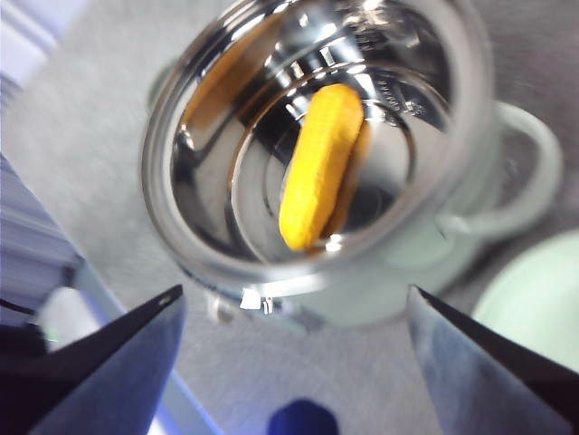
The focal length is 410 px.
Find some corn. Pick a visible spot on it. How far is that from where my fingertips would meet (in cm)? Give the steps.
Where the fingertips would meet: pixel (296, 295), depth ≈ 13.4 cm
Corn: pixel (335, 117), depth ≈ 30.1 cm
Ahead = object depth − fingertip depth = 30.1 − 13.4 = 16.7 cm
Right of the fingertips ≈ 2.8 cm
Down from the fingertips ≈ -9.9 cm
Distance = √(ahead² + right² + down²) = √(16.7² + 2.8² + (-9.9)²) = 19.6 cm
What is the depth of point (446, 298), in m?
0.306
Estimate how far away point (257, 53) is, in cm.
32.9
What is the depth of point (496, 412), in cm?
8.2
